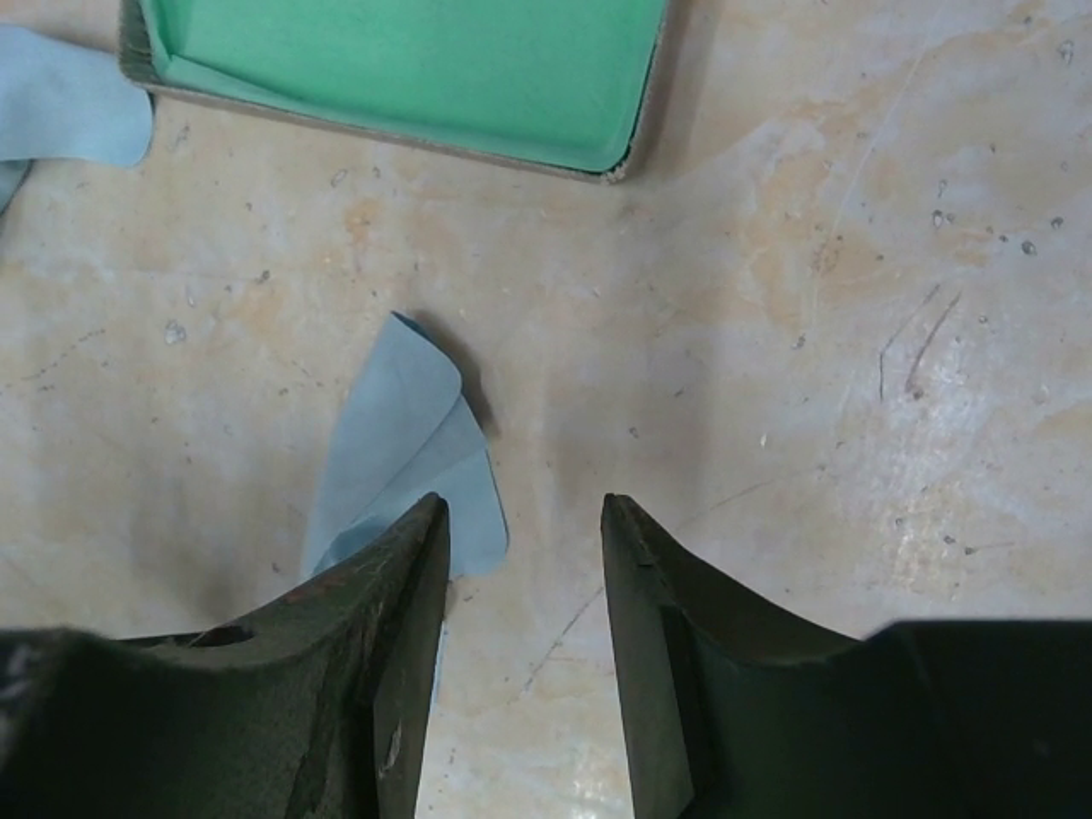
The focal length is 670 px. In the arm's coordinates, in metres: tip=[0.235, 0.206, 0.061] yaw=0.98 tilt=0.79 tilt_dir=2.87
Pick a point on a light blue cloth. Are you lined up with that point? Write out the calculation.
Light blue cloth: pixel (406, 442)
Spot straight below the gripper: (583, 463)
Gap right in the image ≈ -0.055 m
Gap up in the image ≈ 0.004 m
Image right, in the arm's axes = (cos(yaw), sin(yaw)) = (cos(0.98), sin(0.98)) = (0.557, 0.830)
Image up, in the arm's axes = (-sin(yaw), cos(yaw)) = (-0.830, 0.557)
Move = gap right × image right + gap up × image up = -0.055 × (0.557, 0.830) + 0.004 × (-0.830, 0.557) = (-0.034, -0.043) m
Goal = tip + move = (0.235, 0.206) + (-0.034, -0.043) = (0.201, 0.163) m
Distance to move = √((-0.034)² + (-0.043)²) = 0.055 m
Lined up (within 0.02 m)? 0.055 ≥ 0.02, so no
